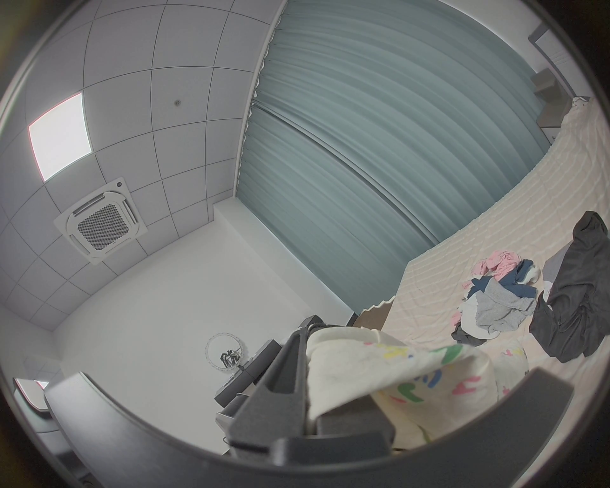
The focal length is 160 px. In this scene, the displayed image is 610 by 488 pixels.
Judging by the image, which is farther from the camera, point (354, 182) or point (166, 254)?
point (166, 254)

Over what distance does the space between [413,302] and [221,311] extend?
226.5cm

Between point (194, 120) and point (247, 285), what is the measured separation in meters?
2.27

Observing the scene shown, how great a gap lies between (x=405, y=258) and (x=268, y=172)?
1.95 meters

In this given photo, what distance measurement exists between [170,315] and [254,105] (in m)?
2.96

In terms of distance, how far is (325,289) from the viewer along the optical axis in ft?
8.01

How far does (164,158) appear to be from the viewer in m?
1.33

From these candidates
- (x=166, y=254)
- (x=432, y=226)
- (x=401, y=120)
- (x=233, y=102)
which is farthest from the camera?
(x=166, y=254)

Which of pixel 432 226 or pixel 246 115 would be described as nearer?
pixel 432 226

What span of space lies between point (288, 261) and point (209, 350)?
1.67m

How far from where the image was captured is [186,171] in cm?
168.5

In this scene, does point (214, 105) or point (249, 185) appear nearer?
point (214, 105)

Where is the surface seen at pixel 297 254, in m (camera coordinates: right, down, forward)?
(-0.118, 0.162, 2.544)

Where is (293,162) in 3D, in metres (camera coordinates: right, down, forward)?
(-0.130, -0.932, 1.753)

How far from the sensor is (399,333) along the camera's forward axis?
758mm

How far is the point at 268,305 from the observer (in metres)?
2.34

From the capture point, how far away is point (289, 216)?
223.3 centimetres

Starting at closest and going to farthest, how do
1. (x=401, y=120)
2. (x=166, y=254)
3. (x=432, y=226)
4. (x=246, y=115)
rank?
1. (x=401, y=120)
2. (x=432, y=226)
3. (x=246, y=115)
4. (x=166, y=254)

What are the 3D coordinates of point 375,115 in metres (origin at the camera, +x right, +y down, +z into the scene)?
(0.563, -1.026, 1.042)

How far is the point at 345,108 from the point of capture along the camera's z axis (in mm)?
1136

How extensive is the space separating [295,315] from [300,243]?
1099 mm

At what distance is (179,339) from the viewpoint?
5.386ft

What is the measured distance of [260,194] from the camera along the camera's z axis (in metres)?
2.39
